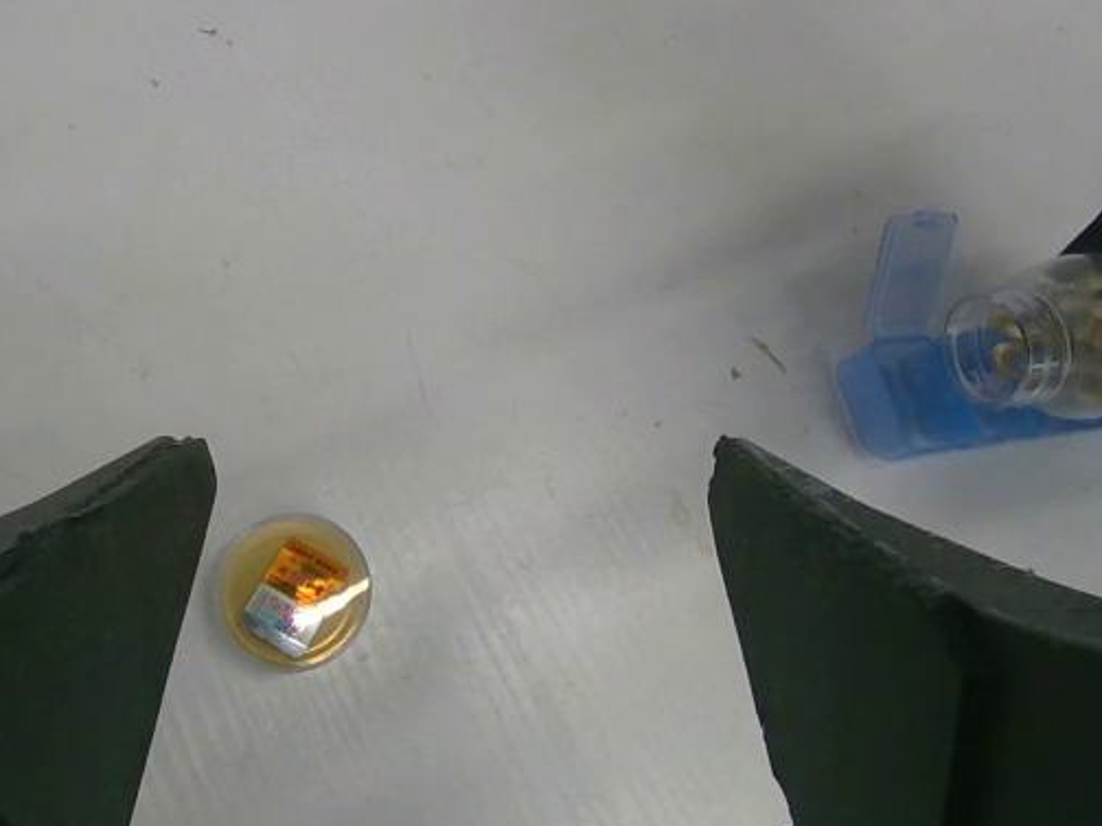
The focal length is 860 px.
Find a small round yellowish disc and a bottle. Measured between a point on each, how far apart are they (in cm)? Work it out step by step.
Small round yellowish disc: at (294, 577), depth ~ 21.4 cm
Bottle: at (1059, 340), depth ~ 24.9 cm
Offset across the image ~ 22.5 cm
Depth offset = 24.9 - 21.4 = 3.5 cm
Distance = sqrt(offset across the image**2 + depth offset**2) = sqrt(22.5**2 + 3.5**2) = 22.8 cm
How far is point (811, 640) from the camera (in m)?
0.104
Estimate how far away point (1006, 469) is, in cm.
29.7
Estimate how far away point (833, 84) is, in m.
0.346
